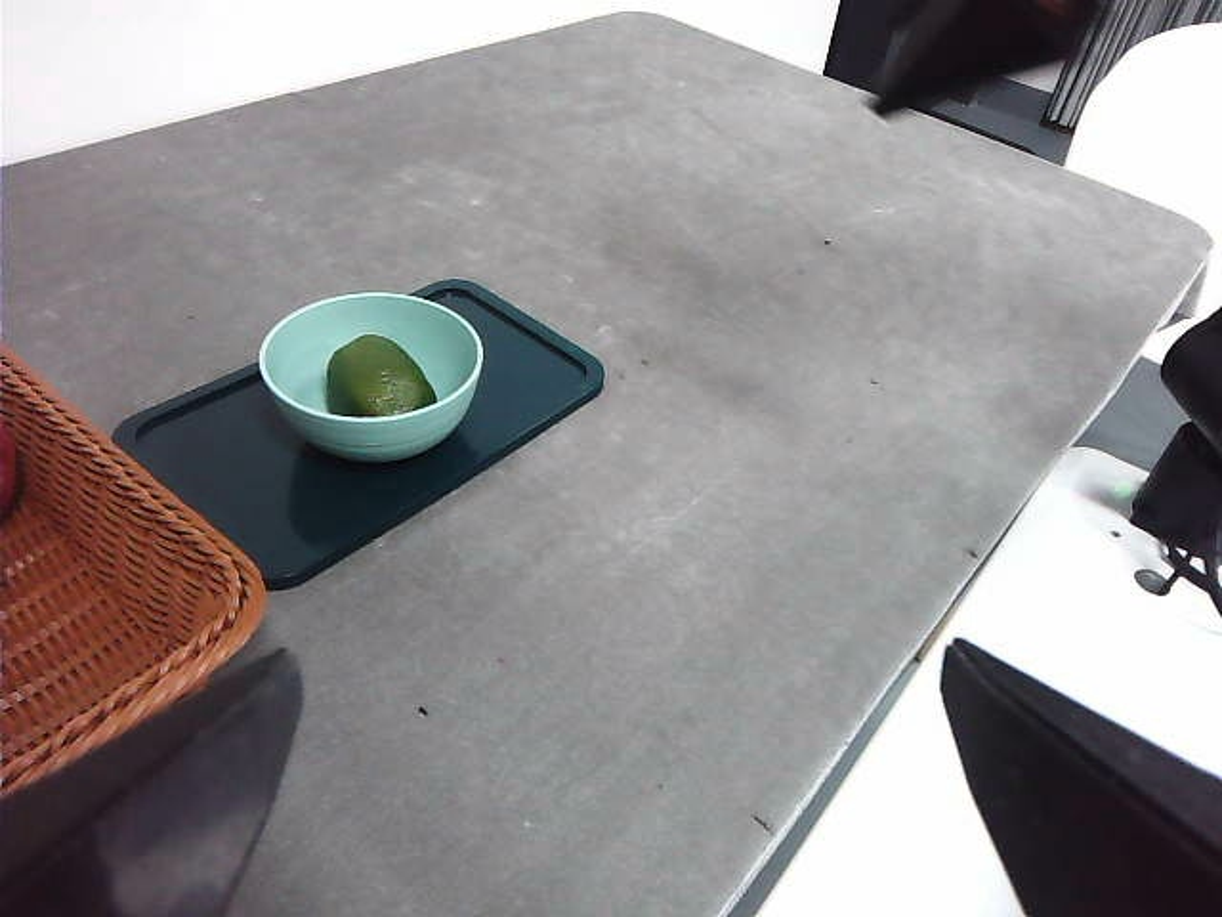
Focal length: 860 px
| nearest pick (the wicker basket seen at (x=96, y=593), the dark tray seen at (x=516, y=373)) | the wicker basket |
| the olive-green avocado seen at (x=379, y=377) width (real) | 5.4 cm |
| the olive-green avocado seen at (x=379, y=377) distance from lens | 49.5 cm |
